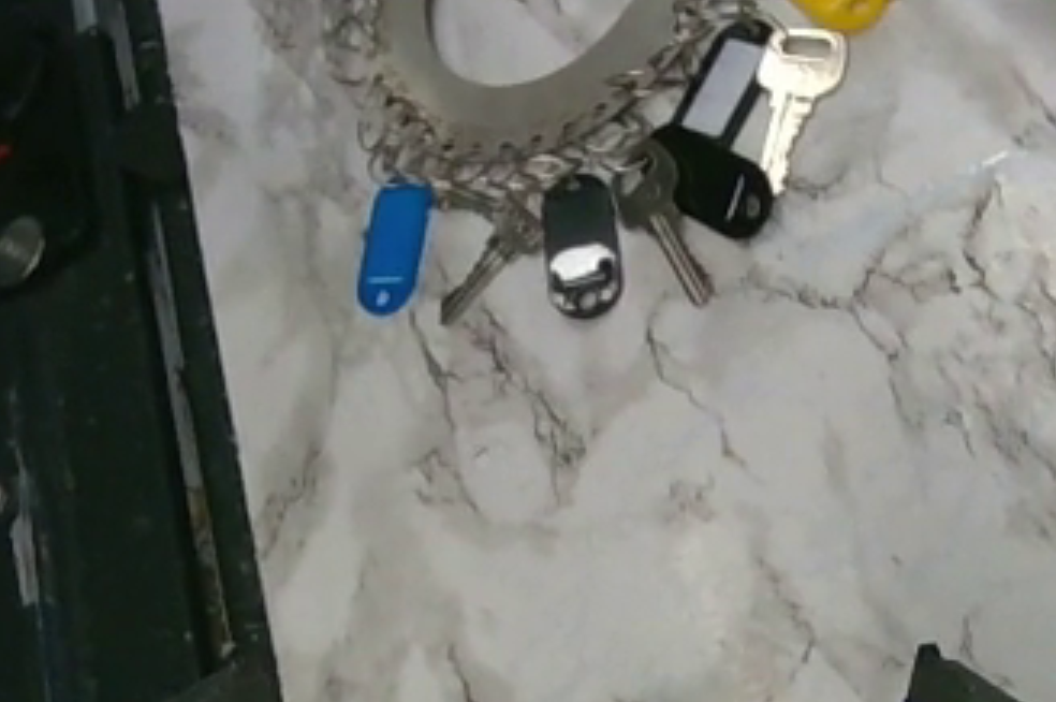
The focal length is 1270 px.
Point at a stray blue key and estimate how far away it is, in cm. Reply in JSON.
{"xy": [397, 227], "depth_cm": 40.7}
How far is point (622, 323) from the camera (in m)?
0.36
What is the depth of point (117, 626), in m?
0.42
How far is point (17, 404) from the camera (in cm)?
47.2
